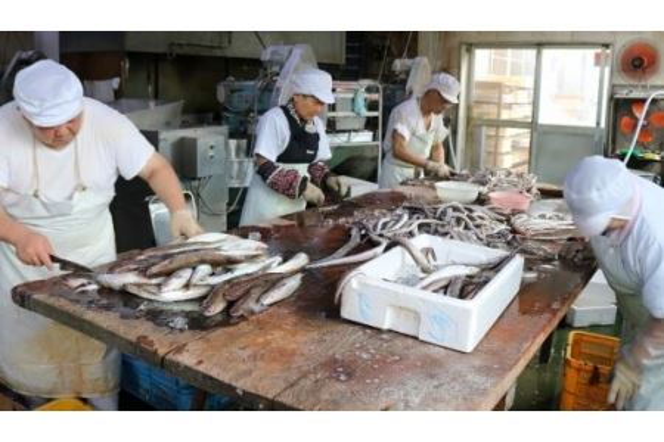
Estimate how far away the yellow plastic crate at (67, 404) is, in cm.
239.7
